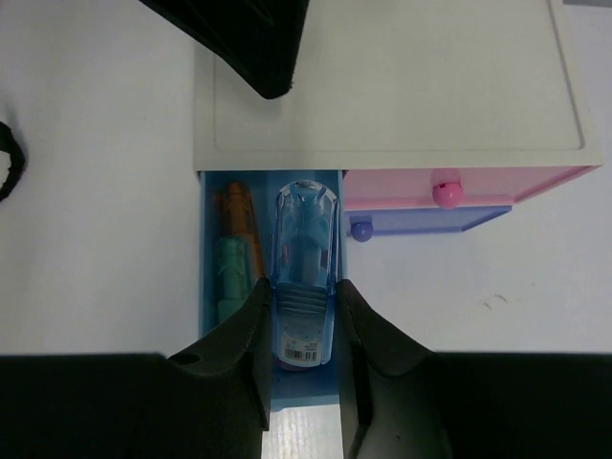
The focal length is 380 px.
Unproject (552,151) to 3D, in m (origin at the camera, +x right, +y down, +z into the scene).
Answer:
(0.137, -0.047, 0.213)

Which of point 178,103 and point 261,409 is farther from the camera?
point 178,103

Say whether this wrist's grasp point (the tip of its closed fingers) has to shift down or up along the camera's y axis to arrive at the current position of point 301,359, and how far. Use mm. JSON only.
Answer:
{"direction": "down", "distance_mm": 25}

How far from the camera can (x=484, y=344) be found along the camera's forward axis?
34.6 cm

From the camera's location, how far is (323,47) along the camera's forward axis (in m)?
0.212

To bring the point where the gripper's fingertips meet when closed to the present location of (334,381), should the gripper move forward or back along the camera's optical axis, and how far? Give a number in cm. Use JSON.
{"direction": "forward", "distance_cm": 4.7}

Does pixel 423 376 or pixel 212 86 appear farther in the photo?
pixel 212 86

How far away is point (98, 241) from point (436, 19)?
1.016 ft

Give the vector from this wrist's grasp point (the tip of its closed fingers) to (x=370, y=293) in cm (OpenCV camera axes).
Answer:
(5.5, 3.2, 19.4)

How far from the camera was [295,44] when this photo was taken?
0.443 ft

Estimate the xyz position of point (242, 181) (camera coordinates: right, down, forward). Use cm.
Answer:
(-4.8, -3.6, 25.7)

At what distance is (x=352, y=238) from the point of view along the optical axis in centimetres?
35.4

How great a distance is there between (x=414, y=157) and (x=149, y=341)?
10.01 inches

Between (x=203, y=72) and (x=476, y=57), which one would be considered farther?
(x=476, y=57)

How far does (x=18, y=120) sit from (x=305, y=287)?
14.02 inches

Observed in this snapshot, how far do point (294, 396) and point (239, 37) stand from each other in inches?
6.04

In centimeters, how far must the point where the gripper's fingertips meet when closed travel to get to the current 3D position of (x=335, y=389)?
6.6

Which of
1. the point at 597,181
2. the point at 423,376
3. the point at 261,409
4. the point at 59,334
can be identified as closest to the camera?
the point at 423,376

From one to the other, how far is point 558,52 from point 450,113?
8.8cm

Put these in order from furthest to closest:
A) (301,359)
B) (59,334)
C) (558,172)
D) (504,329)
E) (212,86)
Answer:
(504,329) → (59,334) → (558,172) → (212,86) → (301,359)

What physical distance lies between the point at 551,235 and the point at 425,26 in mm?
267

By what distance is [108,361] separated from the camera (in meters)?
0.034

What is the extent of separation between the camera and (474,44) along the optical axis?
0.740 feet

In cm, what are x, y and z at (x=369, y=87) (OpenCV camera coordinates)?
(3.2, -8.2, 21.0)

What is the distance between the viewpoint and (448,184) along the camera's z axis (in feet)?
0.772

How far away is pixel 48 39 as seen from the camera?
361 mm

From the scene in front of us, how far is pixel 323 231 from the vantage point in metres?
0.136
